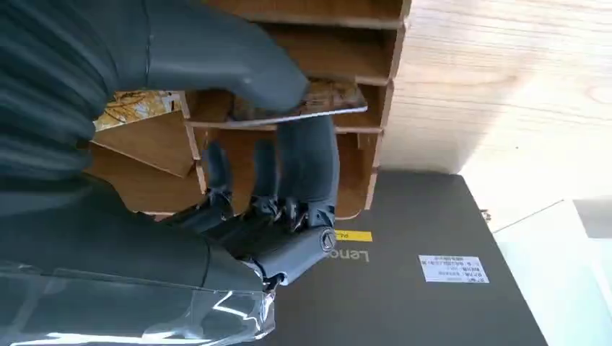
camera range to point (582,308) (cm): 47
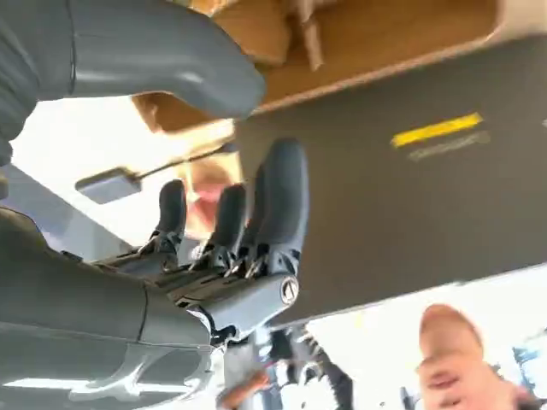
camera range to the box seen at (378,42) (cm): 21
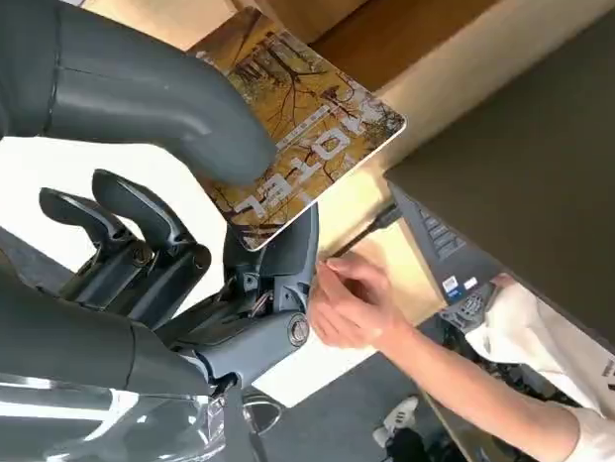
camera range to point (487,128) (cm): 35
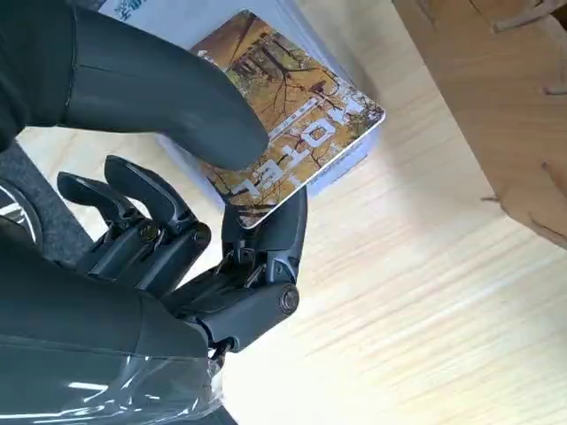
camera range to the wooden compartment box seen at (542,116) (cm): 14
